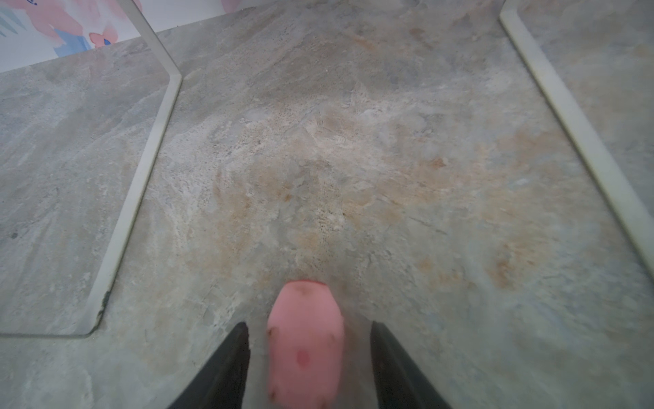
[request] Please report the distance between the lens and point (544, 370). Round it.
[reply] Estimated at 9 centimeters.
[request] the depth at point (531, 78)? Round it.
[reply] Depth: 15 centimeters.
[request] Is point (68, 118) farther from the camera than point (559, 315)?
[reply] yes
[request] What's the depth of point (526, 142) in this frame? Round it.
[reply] 13 centimeters from the camera.
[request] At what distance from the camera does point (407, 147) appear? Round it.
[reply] Roughly 15 centimeters.
